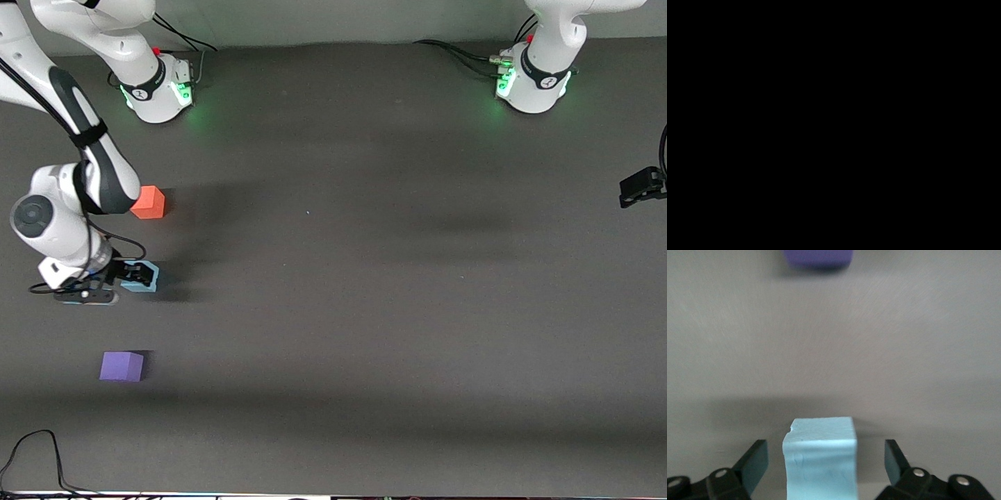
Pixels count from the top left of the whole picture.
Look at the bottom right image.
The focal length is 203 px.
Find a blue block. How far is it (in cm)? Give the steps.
Pixel: (820, 458)
Edges: (784, 459), (856, 458)
Apparent span = sqrt((856 - 784)**2 + (459 - 458)**2) = 72 px
True span ~ 5.5 cm
Depth = focal length * true span / apparent span = 203 * 5.5 / 72 = 15.5 cm
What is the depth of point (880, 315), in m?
0.203
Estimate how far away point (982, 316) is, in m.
0.205
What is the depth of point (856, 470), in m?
0.219
